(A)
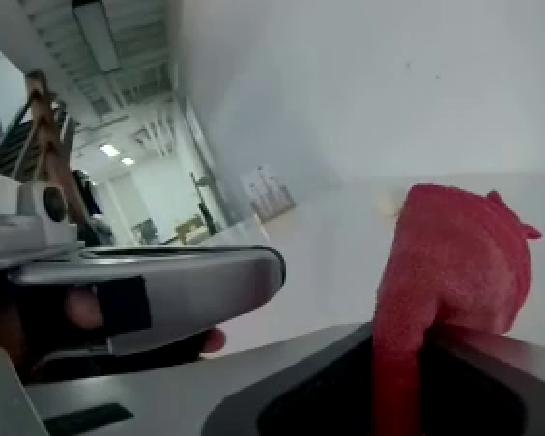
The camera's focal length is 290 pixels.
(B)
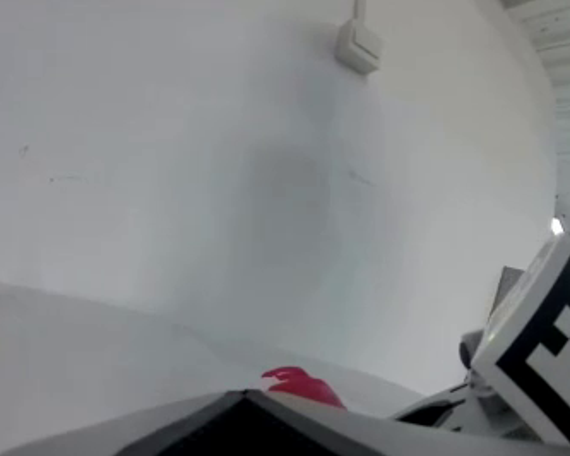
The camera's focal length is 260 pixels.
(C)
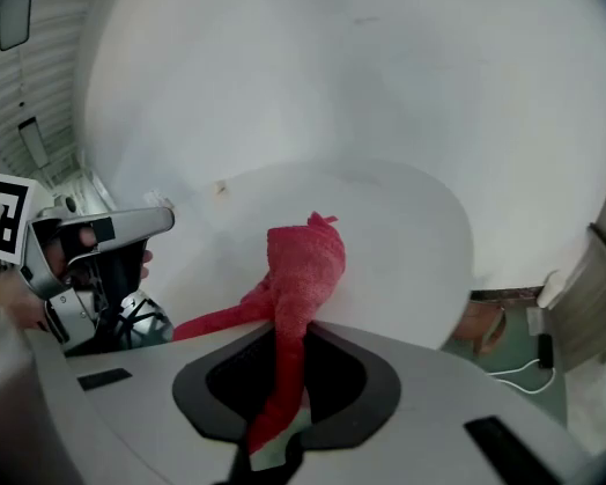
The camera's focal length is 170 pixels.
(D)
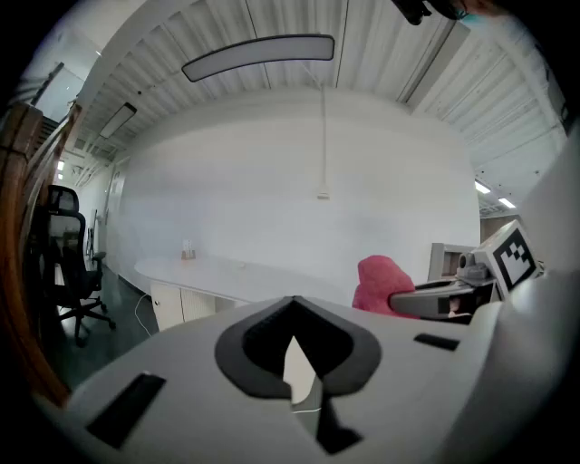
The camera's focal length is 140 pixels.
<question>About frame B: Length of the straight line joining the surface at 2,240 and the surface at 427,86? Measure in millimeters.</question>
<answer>About 957 millimeters</answer>
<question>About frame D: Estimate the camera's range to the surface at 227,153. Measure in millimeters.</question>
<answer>About 1074 millimeters</answer>
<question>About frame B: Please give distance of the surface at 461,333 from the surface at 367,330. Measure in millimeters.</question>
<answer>About 536 millimeters</answer>
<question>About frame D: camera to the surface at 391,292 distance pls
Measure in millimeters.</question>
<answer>About 146 millimeters</answer>
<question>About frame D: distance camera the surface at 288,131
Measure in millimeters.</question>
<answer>About 1017 millimeters</answer>
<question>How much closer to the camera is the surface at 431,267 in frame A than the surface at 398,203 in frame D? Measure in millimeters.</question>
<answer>800 millimeters</answer>
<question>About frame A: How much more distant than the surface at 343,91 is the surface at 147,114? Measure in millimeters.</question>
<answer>About 3436 millimeters</answer>
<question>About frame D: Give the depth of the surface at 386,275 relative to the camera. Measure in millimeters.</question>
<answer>About 163 millimeters</answer>
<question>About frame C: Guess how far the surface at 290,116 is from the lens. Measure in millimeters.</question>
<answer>About 447 millimeters</answer>
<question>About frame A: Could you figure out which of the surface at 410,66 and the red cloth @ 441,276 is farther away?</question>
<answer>The surface at 410,66</answer>
